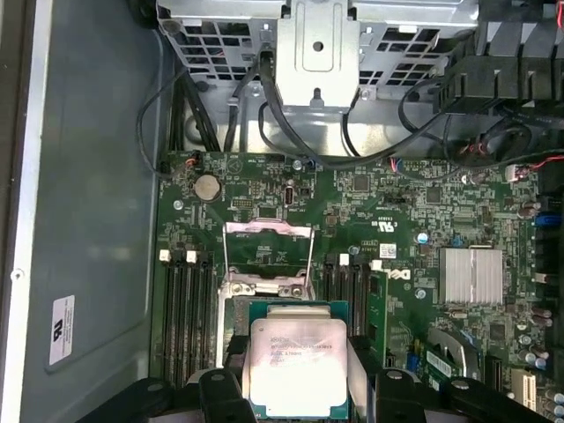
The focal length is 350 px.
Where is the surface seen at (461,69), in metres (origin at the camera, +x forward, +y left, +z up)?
(0.207, -0.109, 0.088)

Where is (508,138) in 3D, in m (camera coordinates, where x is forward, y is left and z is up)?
(0.280, -0.185, 0.062)

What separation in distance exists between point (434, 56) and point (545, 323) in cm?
21.7

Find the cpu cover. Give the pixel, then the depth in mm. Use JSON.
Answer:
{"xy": [247, 227], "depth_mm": 271}

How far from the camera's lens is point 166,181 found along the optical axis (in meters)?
0.282

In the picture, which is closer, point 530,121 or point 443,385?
point 443,385

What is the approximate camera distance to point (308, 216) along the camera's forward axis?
27.8 cm

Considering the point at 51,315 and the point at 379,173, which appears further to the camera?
the point at 379,173

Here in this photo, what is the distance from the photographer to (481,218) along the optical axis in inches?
10.88

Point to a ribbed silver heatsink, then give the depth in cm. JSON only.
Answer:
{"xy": [473, 276], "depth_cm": 26.4}

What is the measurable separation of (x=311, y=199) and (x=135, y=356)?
17.6 cm

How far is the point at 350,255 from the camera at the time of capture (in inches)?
10.36

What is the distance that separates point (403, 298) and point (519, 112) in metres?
0.151

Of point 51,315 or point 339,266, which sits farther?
point 339,266

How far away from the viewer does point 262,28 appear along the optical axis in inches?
8.52

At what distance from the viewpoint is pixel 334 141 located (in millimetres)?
295

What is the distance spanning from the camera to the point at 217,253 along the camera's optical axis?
0.911 feet

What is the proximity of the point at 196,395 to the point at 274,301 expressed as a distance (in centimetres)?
6.6

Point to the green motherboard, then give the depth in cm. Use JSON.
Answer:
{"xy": [397, 221], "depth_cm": 27.7}

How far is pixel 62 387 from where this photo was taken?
169mm
